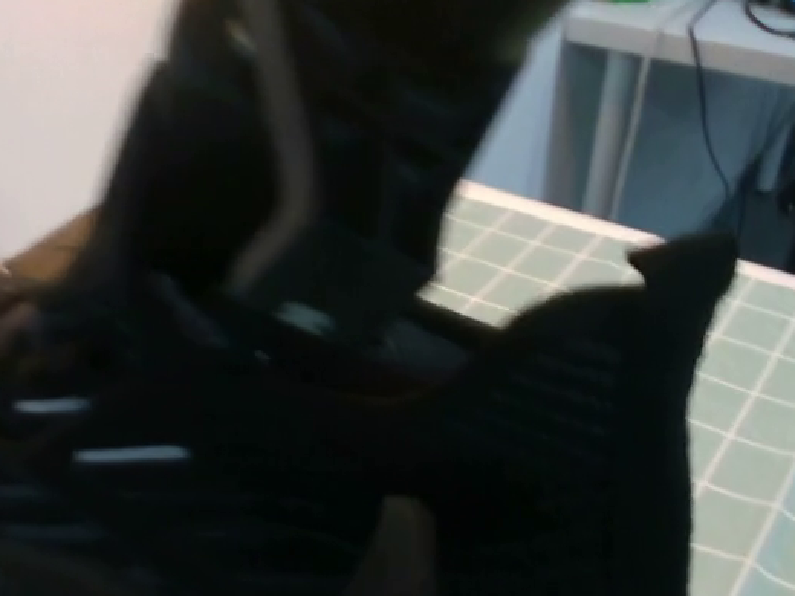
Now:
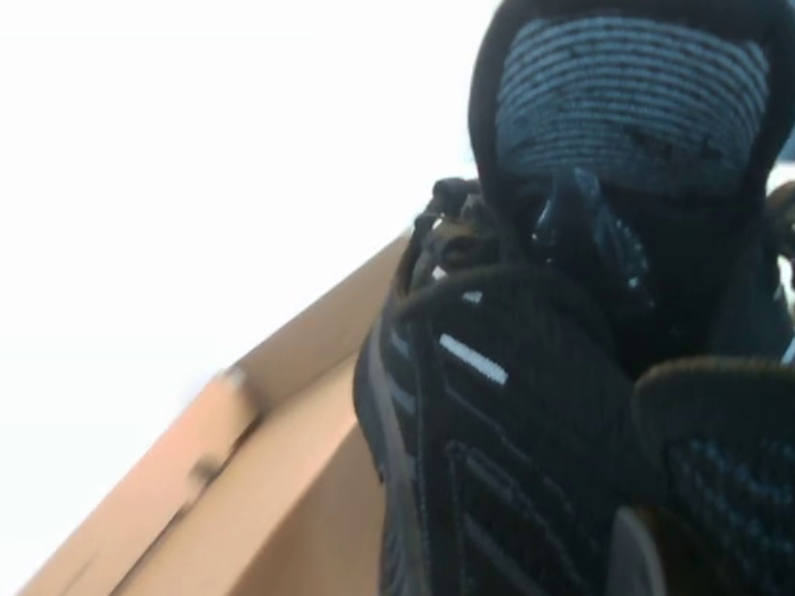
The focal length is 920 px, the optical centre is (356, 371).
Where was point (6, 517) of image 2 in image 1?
out of view
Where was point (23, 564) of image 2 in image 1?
out of view
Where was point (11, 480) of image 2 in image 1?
out of view
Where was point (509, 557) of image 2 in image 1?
on the gripper
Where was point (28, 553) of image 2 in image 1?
out of view
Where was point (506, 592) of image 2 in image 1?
on the gripper
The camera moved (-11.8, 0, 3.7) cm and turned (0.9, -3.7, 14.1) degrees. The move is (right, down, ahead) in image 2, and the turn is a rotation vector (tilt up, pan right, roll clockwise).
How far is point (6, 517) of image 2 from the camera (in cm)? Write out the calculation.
In image 1: out of view, so can't triangulate
Depth by eye ≈ 49.5 cm
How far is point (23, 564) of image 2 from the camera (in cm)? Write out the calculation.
In image 1: out of view, so can't triangulate
Depth by eye ≈ 50.5 cm
